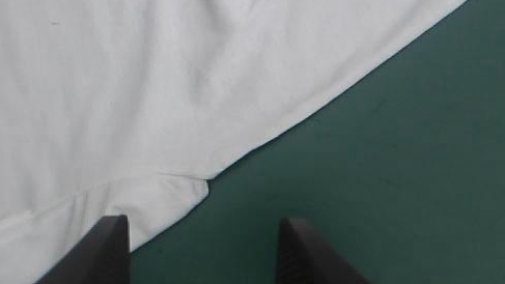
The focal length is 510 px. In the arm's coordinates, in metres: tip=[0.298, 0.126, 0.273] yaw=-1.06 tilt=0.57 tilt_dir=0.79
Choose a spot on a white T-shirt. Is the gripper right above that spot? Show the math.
White T-shirt: at (79, 55)
Spot straight below the gripper: (252, 232)
Error right in the image ≈ -0.116 m
Error up in the image ≈ 0.113 m
Image right, in the arm's axes = (cos(yaw), sin(yaw)) = (cos(-1.06), sin(-1.06)) = (0.489, -0.872)
Image up, in the arm's axes = (-sin(yaw), cos(yaw)) = (0.872, 0.489)
Move = error right × image right + error up × image up = -0.116 × (0.489, -0.872) + 0.113 × (0.872, 0.489) = (0.042, 0.156) m
New position = tip + move = (0.298, 0.126) + (0.042, 0.156) = (0.340, 0.282) m
Distance to move = √(0.042² + 0.156²) = 0.162 m
Lined up (within 0.02 m)? 0.162 ≥ 0.02, so no
